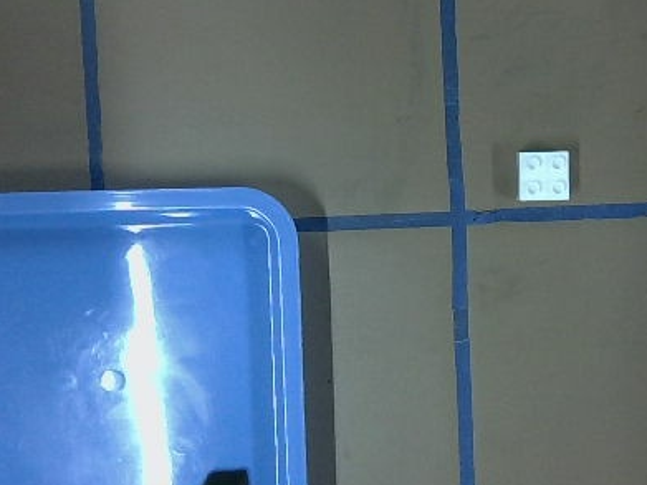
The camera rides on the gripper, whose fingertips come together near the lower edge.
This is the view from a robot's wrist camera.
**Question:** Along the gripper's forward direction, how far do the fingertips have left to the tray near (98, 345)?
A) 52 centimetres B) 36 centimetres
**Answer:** B) 36 centimetres

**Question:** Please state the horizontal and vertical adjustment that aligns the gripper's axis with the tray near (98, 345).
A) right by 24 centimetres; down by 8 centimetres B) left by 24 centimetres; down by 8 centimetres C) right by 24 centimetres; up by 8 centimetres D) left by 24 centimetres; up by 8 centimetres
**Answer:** B) left by 24 centimetres; down by 8 centimetres

